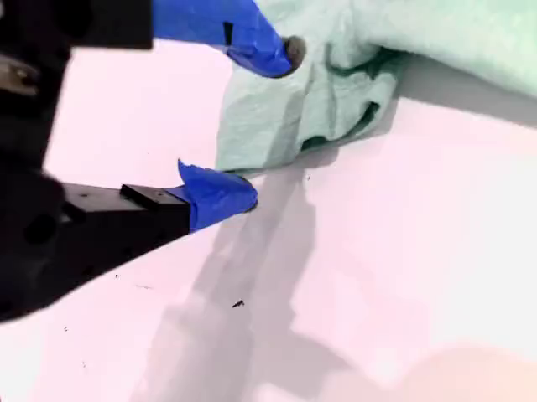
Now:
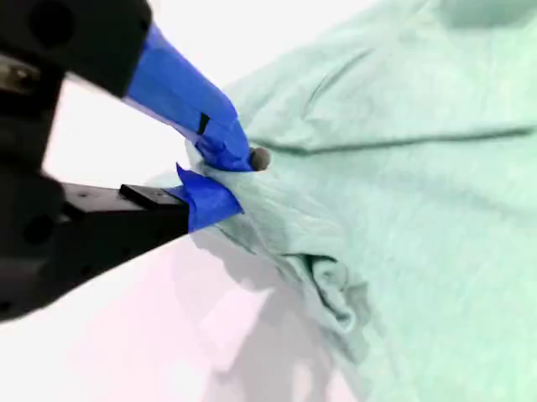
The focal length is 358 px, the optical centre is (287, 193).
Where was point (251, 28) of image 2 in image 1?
out of view
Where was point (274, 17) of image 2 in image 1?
out of view
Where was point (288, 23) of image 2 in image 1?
out of view
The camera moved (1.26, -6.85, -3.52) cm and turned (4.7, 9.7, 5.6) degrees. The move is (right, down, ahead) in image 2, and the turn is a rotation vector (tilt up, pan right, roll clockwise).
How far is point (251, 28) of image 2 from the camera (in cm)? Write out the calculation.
In image 1: out of view, so can't triangulate
Depth by eye ≈ 22.1 cm
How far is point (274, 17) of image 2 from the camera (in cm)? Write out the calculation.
In image 1: out of view, so can't triangulate
Depth by eye ≈ 21.2 cm
